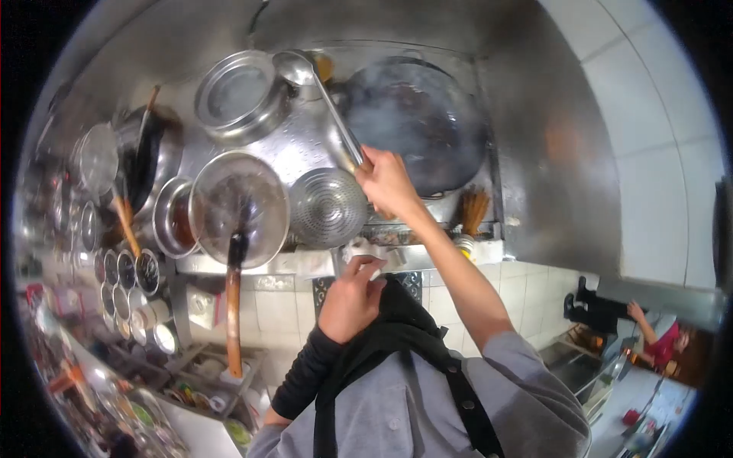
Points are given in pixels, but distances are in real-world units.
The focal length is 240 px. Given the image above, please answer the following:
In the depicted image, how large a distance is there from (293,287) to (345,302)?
4.296ft

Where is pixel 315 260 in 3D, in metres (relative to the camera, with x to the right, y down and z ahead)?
(-0.177, 0.078, 0.700)

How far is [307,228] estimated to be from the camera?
2.341 feet

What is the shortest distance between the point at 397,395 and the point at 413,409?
2.9 cm

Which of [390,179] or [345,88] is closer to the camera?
[390,179]

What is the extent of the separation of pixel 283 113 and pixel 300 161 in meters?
0.185

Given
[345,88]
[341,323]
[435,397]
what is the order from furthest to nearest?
1. [345,88]
2. [341,323]
3. [435,397]

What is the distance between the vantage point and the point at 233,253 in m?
0.522

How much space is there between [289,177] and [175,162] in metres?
0.528

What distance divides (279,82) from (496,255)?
38.20 inches

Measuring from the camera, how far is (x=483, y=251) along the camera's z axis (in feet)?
2.486

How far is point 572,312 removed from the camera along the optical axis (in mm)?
1713

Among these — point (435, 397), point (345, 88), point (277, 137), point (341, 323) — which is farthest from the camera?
point (277, 137)

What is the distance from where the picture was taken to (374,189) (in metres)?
0.354

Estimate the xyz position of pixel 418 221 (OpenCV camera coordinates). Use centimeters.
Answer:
(6.8, -2.0, 35.0)

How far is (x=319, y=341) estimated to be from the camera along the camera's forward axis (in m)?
0.328

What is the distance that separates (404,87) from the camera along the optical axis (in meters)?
0.660

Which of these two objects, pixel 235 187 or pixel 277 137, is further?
pixel 277 137

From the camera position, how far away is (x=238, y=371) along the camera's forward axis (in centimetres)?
52.8

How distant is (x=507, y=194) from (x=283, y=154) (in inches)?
32.86

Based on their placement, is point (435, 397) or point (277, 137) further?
point (277, 137)

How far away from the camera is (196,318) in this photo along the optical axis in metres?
1.107

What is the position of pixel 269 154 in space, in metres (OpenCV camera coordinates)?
(-0.370, -0.285, 0.744)
